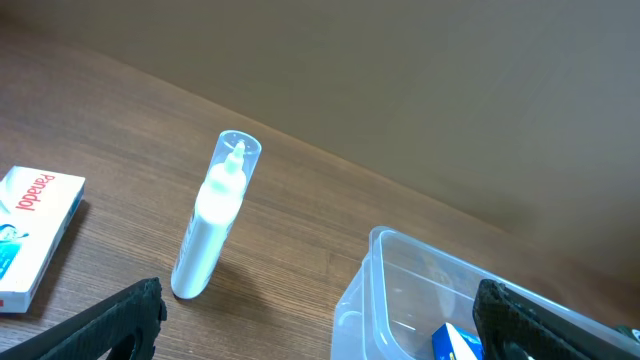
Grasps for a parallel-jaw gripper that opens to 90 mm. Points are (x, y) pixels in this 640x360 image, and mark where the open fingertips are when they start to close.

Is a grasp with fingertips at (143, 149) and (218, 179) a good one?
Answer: No

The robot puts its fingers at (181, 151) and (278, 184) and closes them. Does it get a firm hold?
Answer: Yes

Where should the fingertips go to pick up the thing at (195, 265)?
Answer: [[178, 156], [273, 199]]

